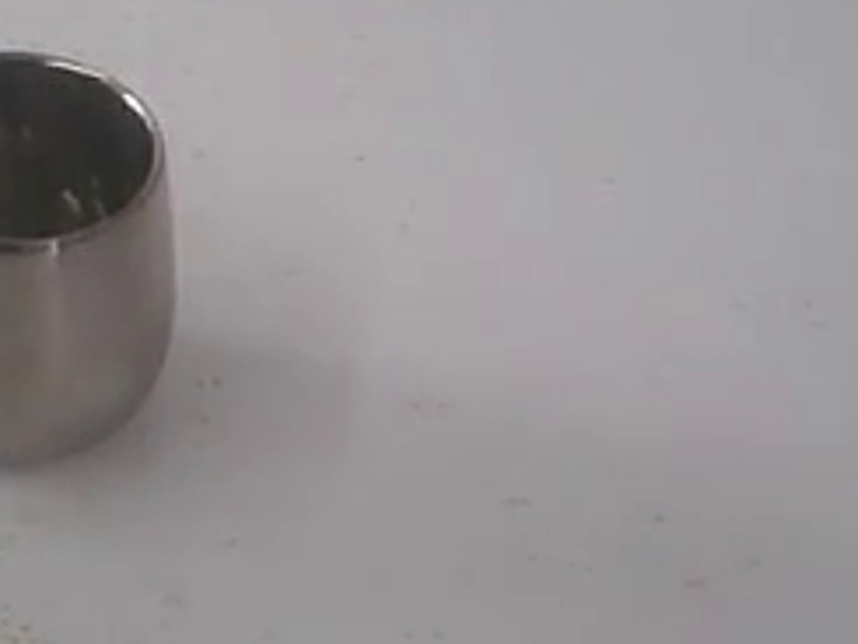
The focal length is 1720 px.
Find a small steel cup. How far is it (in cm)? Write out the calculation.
Pixel: (8, 194)
Edges: (14, 54), (14, 463)
Span in pixels = 463 - 54 = 409 px
Real span ≈ 9.3 cm
Distance = focal length * real span / span in pixels = 1720 * 9.3 / 409 = 39.1 cm
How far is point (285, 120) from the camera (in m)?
0.51
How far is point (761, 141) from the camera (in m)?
0.51
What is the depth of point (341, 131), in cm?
50.4
